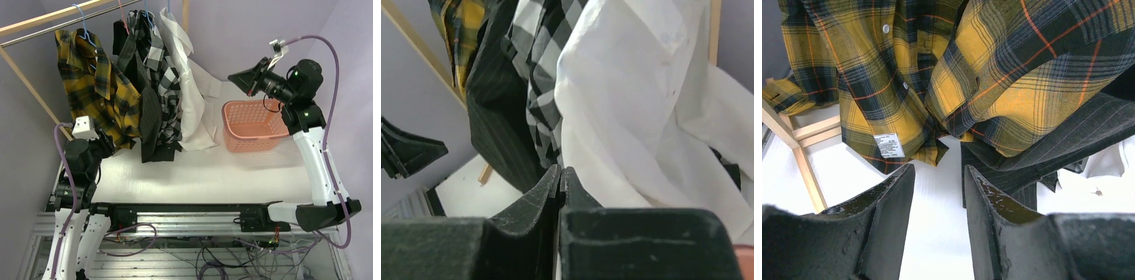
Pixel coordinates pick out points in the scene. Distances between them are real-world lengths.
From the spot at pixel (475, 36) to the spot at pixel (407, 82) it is 418 mm.
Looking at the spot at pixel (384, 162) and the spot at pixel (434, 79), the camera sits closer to the spot at pixel (384, 162).
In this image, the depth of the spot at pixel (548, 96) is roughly 321 mm.
